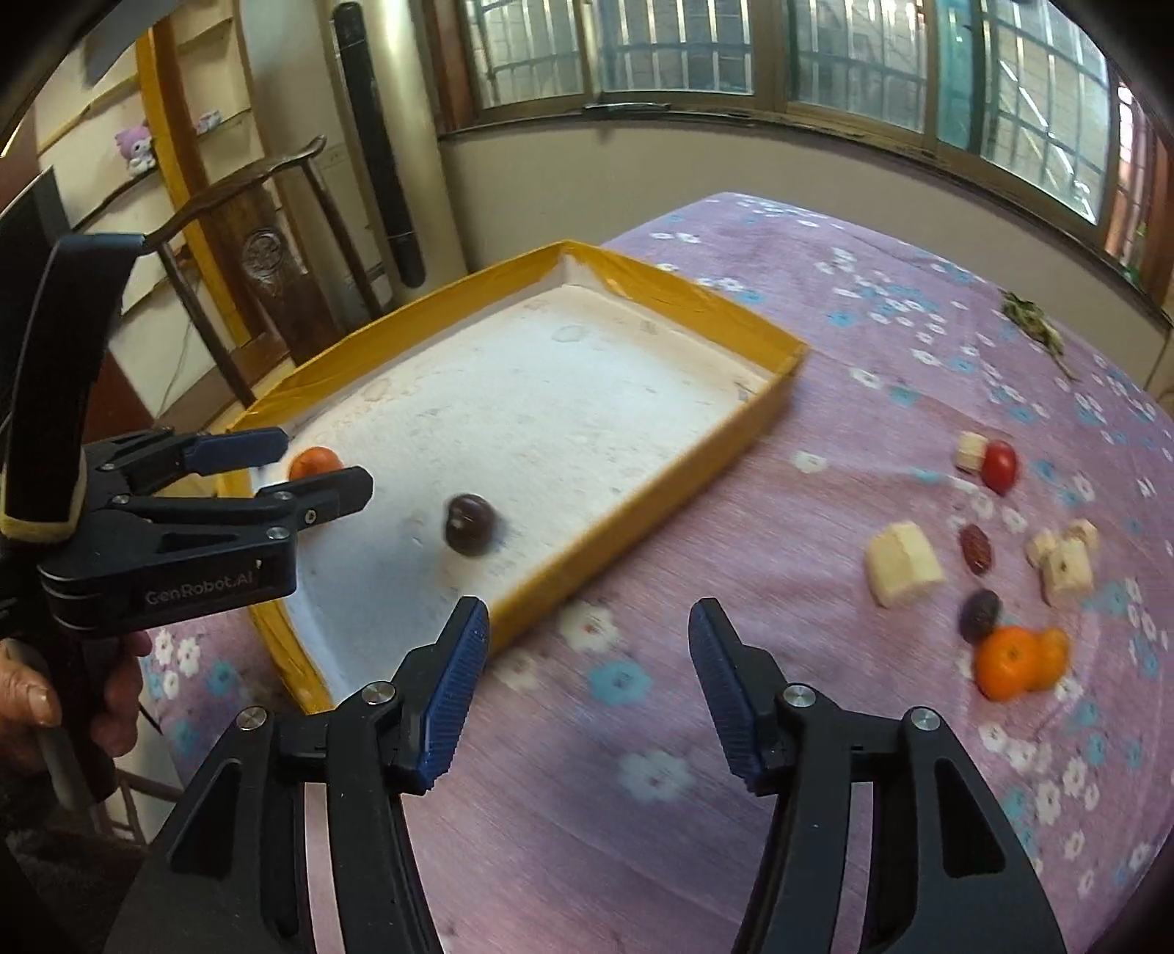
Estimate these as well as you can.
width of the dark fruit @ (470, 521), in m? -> It measures about 0.023 m.
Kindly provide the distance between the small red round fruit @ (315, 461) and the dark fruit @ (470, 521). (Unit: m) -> About 0.102 m apart.
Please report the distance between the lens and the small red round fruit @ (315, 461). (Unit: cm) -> About 21.6 cm from the camera.
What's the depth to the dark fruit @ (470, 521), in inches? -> The depth is 7.8 in.
